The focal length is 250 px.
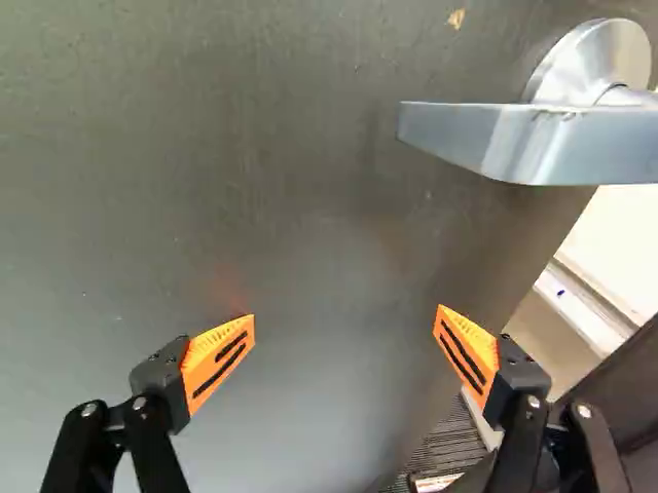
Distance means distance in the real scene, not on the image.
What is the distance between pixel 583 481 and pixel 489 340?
65mm

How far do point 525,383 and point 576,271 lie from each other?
571mm

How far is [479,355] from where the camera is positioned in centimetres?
12.7

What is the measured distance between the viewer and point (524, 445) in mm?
87

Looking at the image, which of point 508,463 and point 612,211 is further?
point 612,211

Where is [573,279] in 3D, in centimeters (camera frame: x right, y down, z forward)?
(49.5, 5.0, 50.7)

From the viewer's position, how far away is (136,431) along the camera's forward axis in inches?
3.52

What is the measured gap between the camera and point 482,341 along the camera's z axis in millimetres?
136

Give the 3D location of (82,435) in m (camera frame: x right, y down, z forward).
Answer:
(-0.093, 0.066, 0.085)

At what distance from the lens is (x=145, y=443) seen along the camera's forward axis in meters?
0.09

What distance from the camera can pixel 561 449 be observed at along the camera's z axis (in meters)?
0.10

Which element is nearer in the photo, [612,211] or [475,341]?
[475,341]

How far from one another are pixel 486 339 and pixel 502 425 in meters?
0.04

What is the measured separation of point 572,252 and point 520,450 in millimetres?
627

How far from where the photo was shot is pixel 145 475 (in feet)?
0.26

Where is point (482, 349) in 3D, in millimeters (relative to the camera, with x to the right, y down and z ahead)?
(77, 50, 130)

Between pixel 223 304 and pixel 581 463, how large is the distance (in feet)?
0.67

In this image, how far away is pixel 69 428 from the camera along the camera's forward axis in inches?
3.51

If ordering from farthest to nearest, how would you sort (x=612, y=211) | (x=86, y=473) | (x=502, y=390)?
(x=612, y=211) → (x=502, y=390) → (x=86, y=473)

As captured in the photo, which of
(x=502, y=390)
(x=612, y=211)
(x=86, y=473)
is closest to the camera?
(x=86, y=473)

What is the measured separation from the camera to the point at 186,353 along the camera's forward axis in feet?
0.41
